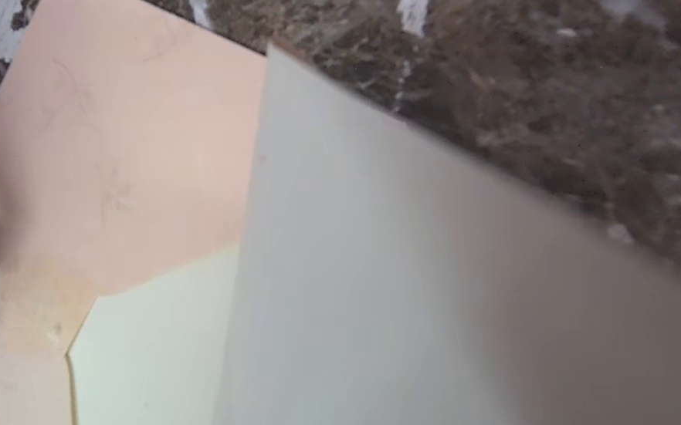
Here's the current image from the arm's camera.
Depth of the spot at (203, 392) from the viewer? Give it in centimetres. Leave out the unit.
12.3
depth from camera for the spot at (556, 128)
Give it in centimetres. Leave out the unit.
12.4
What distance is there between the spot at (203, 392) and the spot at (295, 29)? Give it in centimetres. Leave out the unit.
8.8
